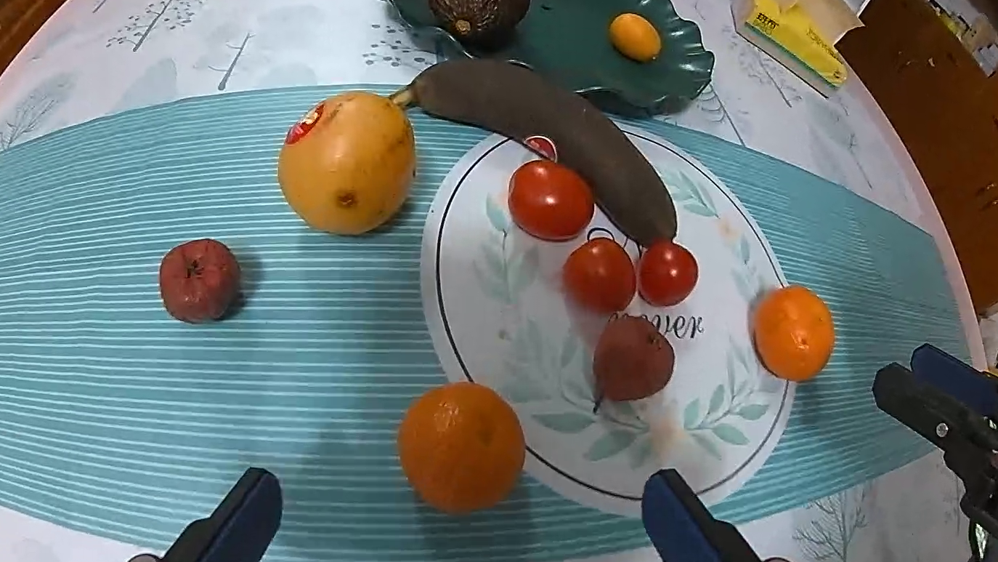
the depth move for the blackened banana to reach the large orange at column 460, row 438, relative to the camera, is closer
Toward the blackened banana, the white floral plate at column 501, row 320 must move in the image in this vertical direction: up.
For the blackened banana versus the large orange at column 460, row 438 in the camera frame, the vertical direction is up.
